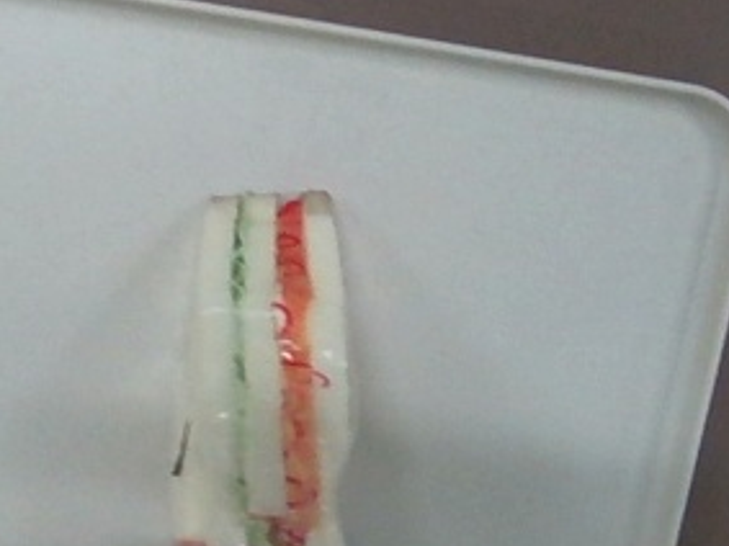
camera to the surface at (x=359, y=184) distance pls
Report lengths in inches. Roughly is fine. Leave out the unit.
15
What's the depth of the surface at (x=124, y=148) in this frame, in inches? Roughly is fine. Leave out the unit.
15
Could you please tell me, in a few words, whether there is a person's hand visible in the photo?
No, no hand is visible.
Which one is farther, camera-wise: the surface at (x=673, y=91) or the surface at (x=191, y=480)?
surface at (x=673, y=91)
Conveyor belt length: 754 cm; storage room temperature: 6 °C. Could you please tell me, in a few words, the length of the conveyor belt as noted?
754 cm
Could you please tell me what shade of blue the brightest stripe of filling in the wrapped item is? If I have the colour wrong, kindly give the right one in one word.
Red
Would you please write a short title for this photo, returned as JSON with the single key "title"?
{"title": "Wrapped Item on a Pale Surface"}
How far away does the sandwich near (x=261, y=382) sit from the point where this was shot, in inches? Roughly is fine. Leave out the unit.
13
